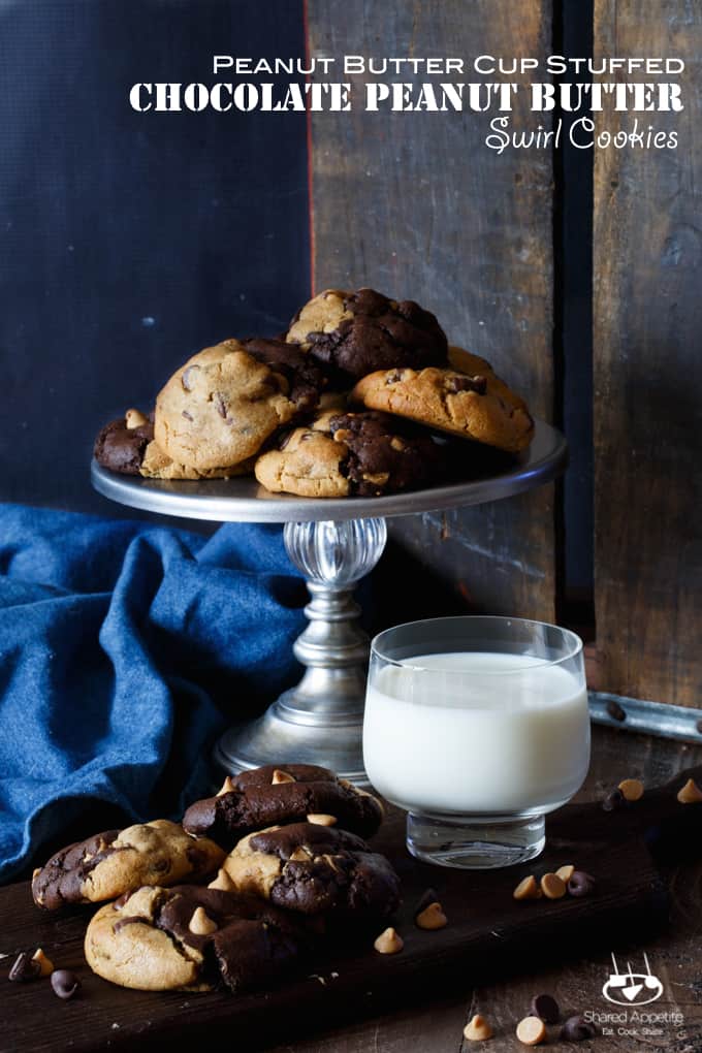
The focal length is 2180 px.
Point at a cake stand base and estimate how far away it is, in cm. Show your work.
Pixel: (324, 661)
Edges: (294, 761), (352, 519)
Apparent size = √((352 − 294)² + (761 − 519)²) = 249 px
Real size ≈ 11.6 cm
Distance = focal length × real size ÷ apparent size = 2180 × 11.6 ÷ 249 = 101.6 cm
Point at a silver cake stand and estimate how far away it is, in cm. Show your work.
Pixel: (331, 589)
Edges: (218, 762), (538, 421)
Apparent size = √((538 − 218)² + (762 − 421)²) = 468 px
Real size ≈ 21.6 cm
Distance = focal length × real size ÷ apparent size = 2180 × 21.6 ÷ 468 = 100.6 cm
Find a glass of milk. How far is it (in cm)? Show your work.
Pixel: (477, 734)
Edges: (475, 866), (481, 616)
Apparent size = √((481 − 475)² + (866 − 616)²) = 250 px
Real size ≈ 9.7 cm
Distance = focal length × real size ÷ apparent size = 2180 × 9.7 ÷ 250 = 84.6 cm
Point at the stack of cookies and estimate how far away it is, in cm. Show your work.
Pixel: (325, 406)
Edges: (101, 431), (518, 396)
Apparent size = √((518 − 101)² + (431 − 396)²) = 418 px
Real size ≈ 18.0 cm
Distance = focal length × real size ÷ apparent size = 2180 × 18.0 ÷ 418 = 93.9 cm
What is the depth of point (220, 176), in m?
1.164
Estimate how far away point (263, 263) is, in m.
1.178
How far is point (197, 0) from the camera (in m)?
1.133
